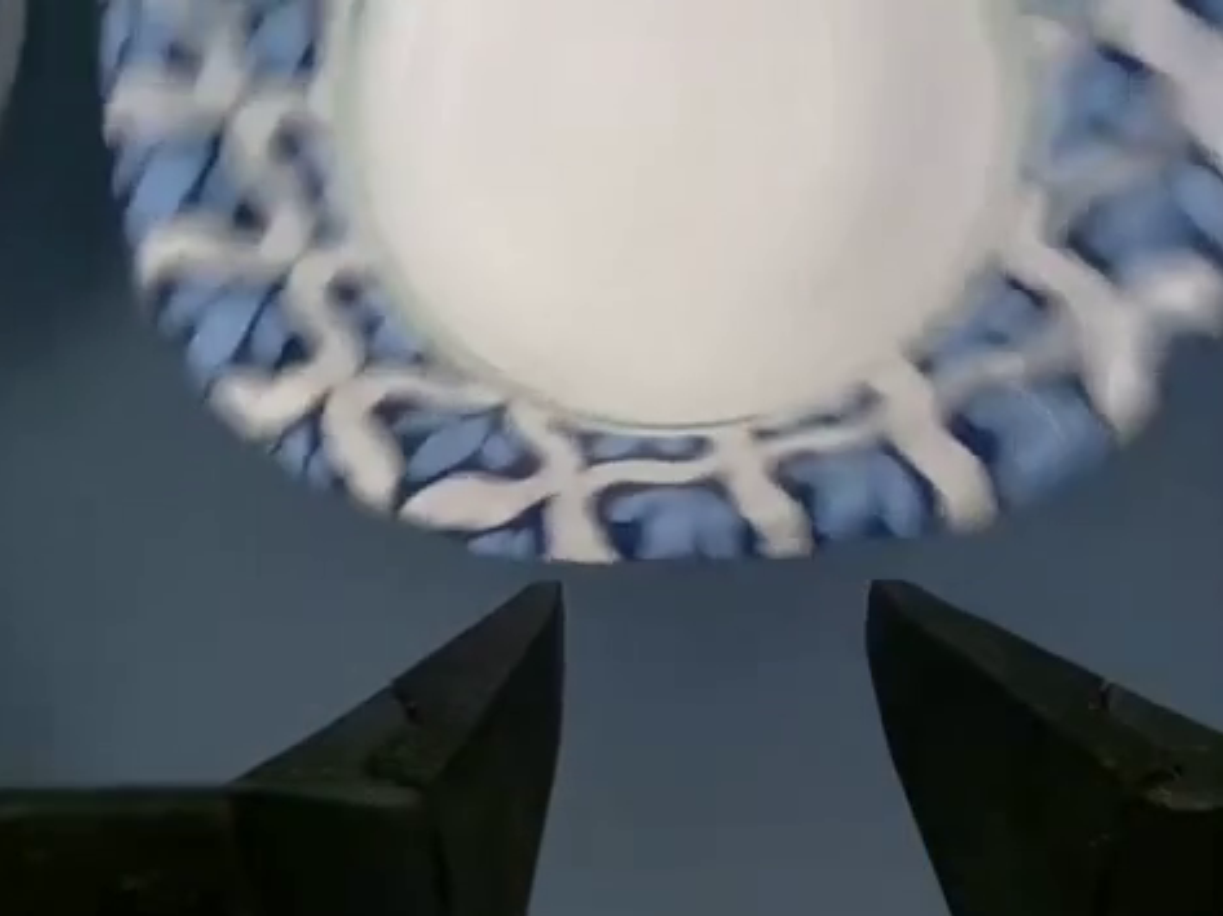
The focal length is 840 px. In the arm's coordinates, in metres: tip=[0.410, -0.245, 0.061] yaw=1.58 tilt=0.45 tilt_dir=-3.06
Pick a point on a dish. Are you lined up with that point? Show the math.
Dish: pixel (934, 430)
Where the gripper would land: (702, 597)
Offset right in the picture ≈ 0.031 m
Offset up in the picture ≈ 0.026 m
Picture right, in the arm's axes = (cos(yaw), sin(yaw)) = (cos(1.58), sin(1.58)) = (-0.009, 1.000)
Picture up, in the arm's axes = (-sin(yaw), cos(yaw)) = (-1.000, -0.009)
Move = offset right * picture right + offset up * picture up = 0.031 * (-0.009, 1.000) + 0.026 * (-1.000, -0.009) = (-0.026, 0.031) m
Target = tip + move = (0.410, -0.245) + (-0.026, 0.031) = (0.384, -0.214) m
Distance to move = sqrt((-0.026)^2 + 0.031^2) = 0.040 m
Lined up (within 0.02 m)? 0.040 >= 0.02, so no
